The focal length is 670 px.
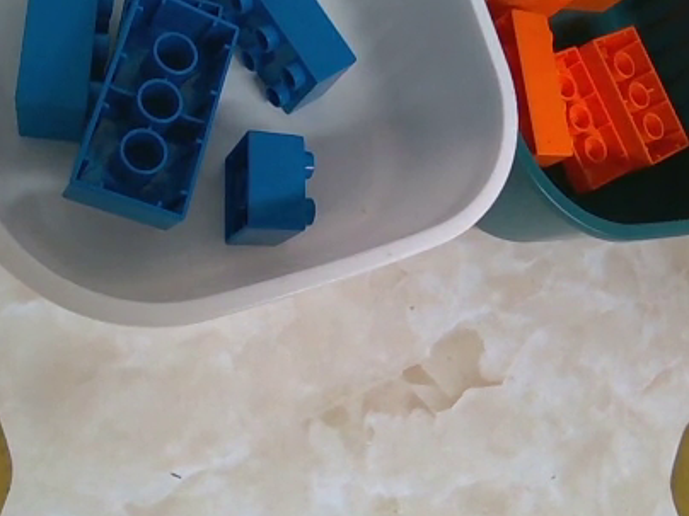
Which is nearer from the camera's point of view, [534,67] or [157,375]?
[157,375]

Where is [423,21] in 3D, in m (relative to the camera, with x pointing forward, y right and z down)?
(0.234, 0.028, -0.085)

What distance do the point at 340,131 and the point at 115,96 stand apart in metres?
0.097

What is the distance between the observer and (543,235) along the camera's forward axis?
257 millimetres

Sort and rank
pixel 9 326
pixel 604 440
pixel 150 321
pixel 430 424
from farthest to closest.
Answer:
pixel 604 440 > pixel 430 424 > pixel 9 326 > pixel 150 321

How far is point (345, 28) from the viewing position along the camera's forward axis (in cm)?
26.5

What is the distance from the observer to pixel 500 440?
27.2 centimetres

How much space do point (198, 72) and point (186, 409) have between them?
10.9 cm

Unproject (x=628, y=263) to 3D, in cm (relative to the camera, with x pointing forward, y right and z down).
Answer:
(32.0, 13.5, 0.2)

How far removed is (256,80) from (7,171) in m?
0.092

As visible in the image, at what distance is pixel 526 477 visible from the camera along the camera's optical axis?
0.274m

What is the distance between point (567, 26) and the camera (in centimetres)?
33.0

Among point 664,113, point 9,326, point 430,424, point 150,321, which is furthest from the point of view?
point 664,113

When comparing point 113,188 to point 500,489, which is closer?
point 113,188

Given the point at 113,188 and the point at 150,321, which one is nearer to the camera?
the point at 150,321

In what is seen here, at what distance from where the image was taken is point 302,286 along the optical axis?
0.175 metres

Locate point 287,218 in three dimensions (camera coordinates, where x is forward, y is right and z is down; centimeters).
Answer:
(21.0, -1.8, -1.2)

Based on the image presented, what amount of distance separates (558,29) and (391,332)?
7.14 inches

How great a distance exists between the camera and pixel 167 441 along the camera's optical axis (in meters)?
0.218

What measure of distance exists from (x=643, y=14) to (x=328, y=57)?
0.665 feet

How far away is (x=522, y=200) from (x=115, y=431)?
15.3cm

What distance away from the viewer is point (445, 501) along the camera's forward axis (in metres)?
0.257

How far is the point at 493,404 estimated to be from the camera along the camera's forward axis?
27.3cm
